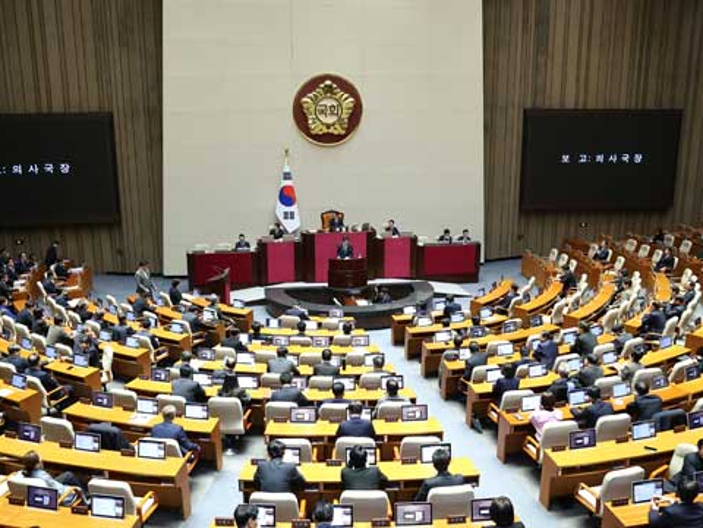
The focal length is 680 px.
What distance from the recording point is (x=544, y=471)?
25.6ft

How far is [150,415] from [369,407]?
2934 mm

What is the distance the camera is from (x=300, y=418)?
8480mm

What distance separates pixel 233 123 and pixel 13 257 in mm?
7740

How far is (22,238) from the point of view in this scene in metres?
20.1

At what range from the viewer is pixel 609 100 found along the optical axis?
73.4 feet

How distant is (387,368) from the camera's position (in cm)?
1108

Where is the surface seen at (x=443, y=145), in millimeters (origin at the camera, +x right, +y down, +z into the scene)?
(2793, -3612, 21000)

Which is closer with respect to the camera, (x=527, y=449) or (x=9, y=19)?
(x=527, y=449)

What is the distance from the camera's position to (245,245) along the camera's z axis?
18.9m

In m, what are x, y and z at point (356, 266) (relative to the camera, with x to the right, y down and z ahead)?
(0.12, 0.06, 17.62)

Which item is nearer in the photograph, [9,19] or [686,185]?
[9,19]

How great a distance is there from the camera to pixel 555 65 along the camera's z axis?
21.8 meters

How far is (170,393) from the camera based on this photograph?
9.48 meters

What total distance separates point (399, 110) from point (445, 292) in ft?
19.0

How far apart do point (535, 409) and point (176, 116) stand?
46.7 ft

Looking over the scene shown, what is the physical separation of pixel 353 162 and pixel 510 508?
1612cm

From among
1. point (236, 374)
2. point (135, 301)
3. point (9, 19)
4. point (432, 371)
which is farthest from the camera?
point (9, 19)

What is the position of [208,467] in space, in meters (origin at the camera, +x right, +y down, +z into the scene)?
(-1.85, 2.63, 8.76)

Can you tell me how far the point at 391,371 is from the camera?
10.5m

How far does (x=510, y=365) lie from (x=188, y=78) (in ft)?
44.3

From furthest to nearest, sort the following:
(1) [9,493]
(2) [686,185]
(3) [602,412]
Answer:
(2) [686,185] > (3) [602,412] > (1) [9,493]

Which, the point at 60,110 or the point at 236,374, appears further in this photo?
the point at 60,110
